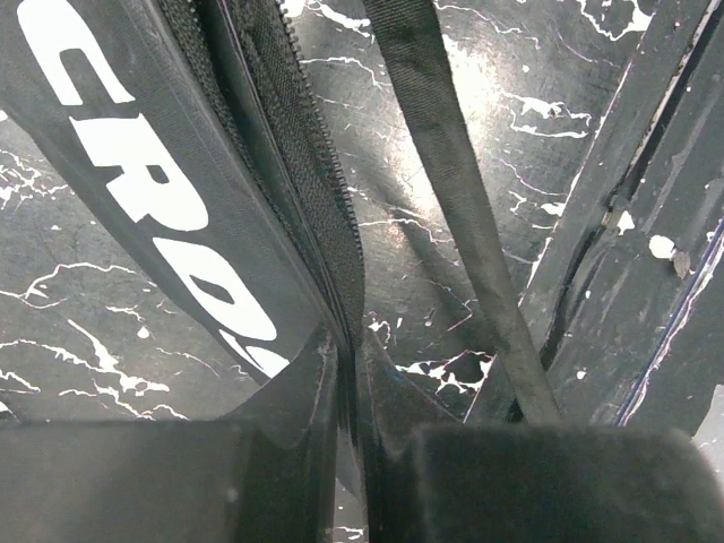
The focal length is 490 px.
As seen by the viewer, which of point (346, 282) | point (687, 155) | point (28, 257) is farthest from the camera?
point (687, 155)

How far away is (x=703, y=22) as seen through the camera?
266 mm

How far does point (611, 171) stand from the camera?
280mm

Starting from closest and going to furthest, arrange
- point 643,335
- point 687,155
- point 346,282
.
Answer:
point 346,282 < point 687,155 < point 643,335

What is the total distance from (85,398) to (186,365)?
5.9 cm

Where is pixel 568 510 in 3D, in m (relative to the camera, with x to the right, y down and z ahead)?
(0.013, 0.015, 0.030)

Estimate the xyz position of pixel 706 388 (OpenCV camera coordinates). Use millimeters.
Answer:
(224, 76, 319)

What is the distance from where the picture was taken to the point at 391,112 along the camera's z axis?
0.837 feet

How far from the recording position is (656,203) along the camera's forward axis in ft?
0.947

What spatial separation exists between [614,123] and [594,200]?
0.141 ft

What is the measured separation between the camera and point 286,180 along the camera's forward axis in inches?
4.17

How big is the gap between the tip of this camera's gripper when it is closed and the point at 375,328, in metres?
0.134

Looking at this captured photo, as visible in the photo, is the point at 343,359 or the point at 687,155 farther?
the point at 687,155

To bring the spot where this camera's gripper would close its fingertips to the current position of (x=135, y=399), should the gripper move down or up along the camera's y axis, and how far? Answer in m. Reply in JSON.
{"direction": "down", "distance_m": 0.054}

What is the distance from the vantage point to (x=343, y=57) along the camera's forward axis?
0.806 feet

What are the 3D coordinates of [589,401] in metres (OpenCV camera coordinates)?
(0.146, 0.083, 0.314)

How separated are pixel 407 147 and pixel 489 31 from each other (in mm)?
71

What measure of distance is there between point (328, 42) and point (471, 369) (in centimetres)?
19.8

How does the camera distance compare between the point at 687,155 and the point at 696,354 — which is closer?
the point at 687,155

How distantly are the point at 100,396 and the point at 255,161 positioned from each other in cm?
22.8

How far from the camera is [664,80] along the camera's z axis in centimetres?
27.2

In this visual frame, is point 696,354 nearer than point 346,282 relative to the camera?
No

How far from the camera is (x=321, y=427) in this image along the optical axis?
7.8 centimetres

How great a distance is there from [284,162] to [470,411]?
241 mm

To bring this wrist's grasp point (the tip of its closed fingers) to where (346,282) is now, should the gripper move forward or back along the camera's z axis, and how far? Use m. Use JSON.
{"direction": "back", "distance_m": 0.035}

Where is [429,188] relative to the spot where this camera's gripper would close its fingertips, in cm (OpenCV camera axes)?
(4.1, -6.4, 11.7)

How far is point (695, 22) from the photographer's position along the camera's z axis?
0.872 feet
